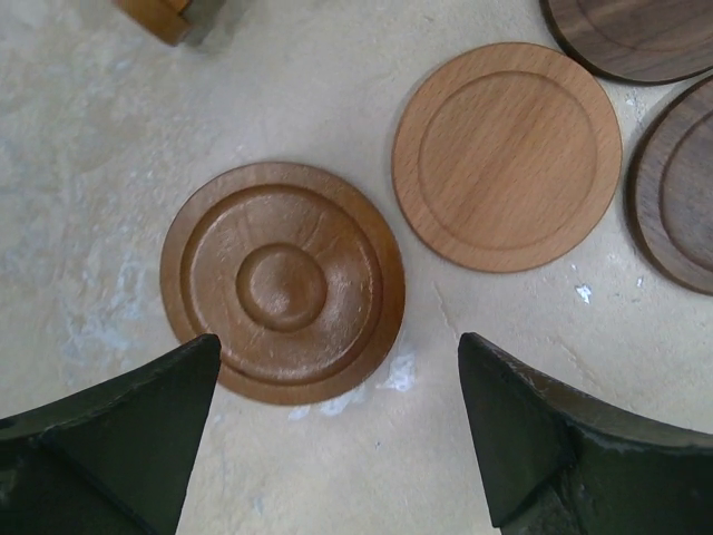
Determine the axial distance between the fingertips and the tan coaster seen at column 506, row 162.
approx. 0.067 m

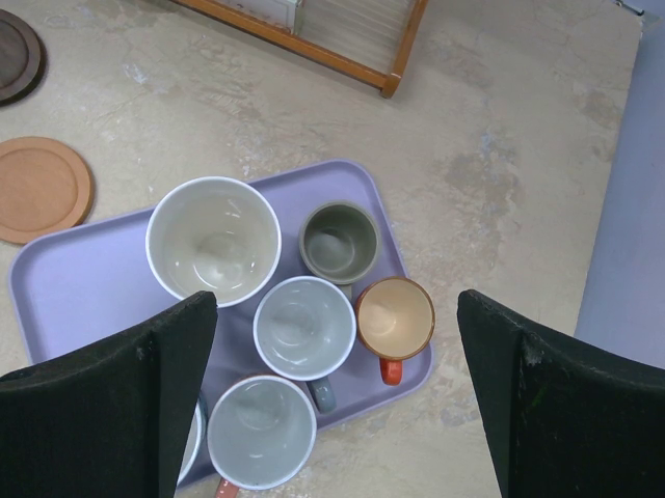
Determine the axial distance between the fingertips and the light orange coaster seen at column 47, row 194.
approx. 0.163 m

